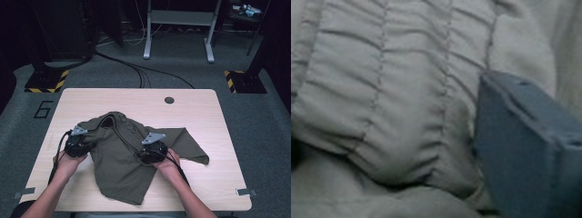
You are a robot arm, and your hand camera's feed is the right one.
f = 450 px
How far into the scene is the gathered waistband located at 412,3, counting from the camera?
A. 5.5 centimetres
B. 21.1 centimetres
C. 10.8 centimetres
C

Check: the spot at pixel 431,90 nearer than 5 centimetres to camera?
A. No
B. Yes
A

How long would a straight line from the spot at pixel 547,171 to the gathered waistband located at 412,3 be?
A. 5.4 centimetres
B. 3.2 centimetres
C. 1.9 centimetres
A

